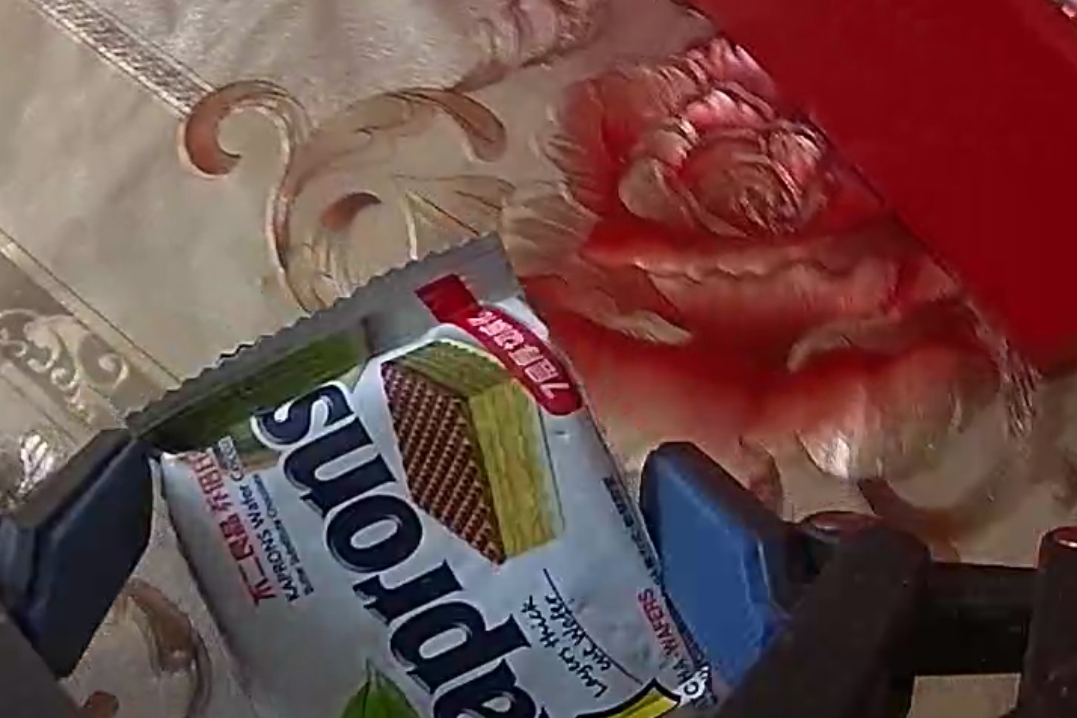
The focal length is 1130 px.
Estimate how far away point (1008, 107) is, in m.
0.16
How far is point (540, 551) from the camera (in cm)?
13.0
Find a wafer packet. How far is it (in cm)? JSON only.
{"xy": [459, 548], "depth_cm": 13.1}
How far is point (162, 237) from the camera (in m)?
0.21
